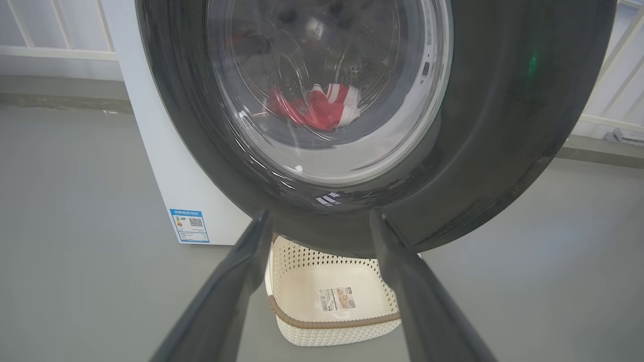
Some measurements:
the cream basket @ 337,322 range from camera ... 14.4 inches
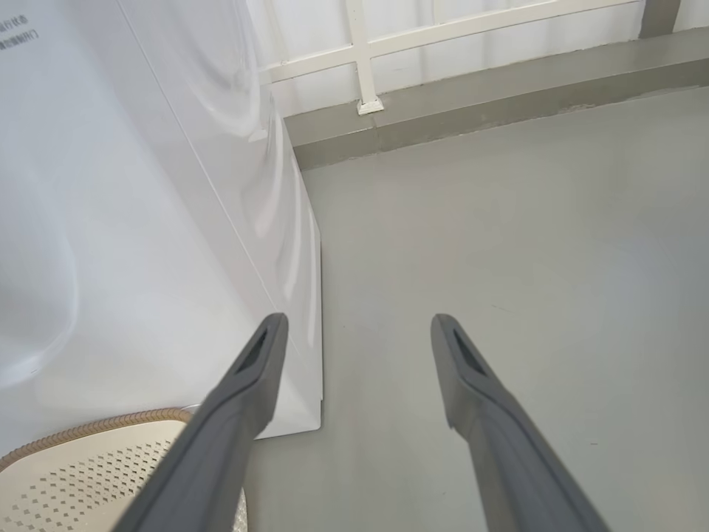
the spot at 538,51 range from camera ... 40.8 inches
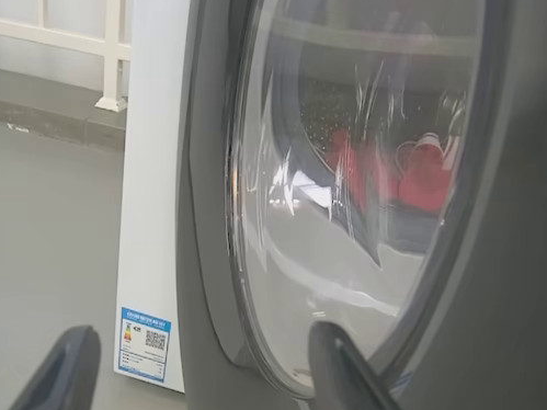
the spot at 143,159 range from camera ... 21.6 inches
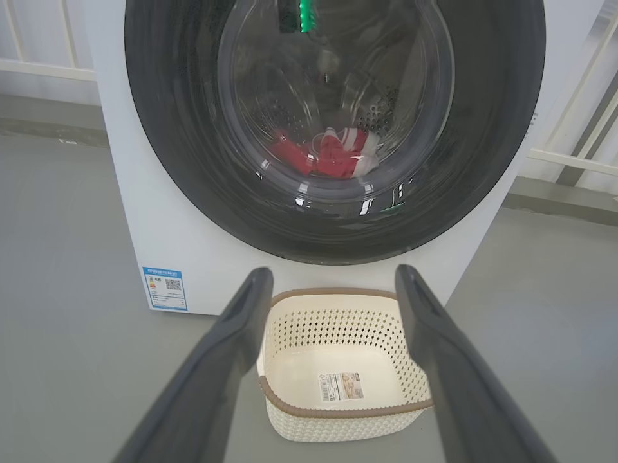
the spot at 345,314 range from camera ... 23.9 inches
